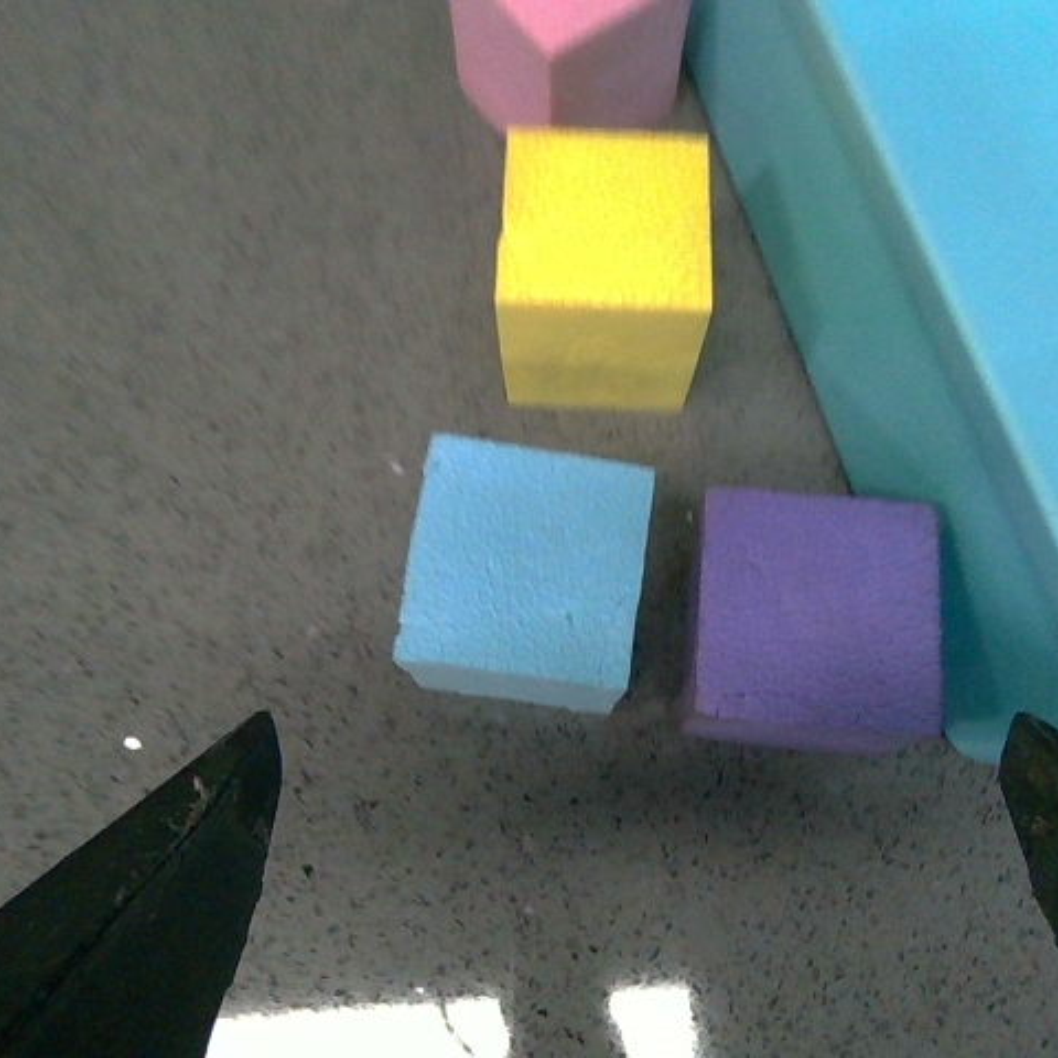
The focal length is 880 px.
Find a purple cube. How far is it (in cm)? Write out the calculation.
Location: (818, 638)
Opposite edges: (693, 614), (940, 630)
Span in the image = √((940 - 693)² + (630 - 614)²) = 248 px
Actual span ≈ 5.8 cm
Distance from the camera = focal length × actual span / span in the image = 880 × 5.8 / 248 = 20.6 cm
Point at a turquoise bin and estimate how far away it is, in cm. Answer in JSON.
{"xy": [999, 197], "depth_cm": 31.6}
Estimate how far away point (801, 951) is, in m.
0.240
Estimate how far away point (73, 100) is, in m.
0.332
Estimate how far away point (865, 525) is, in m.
0.215
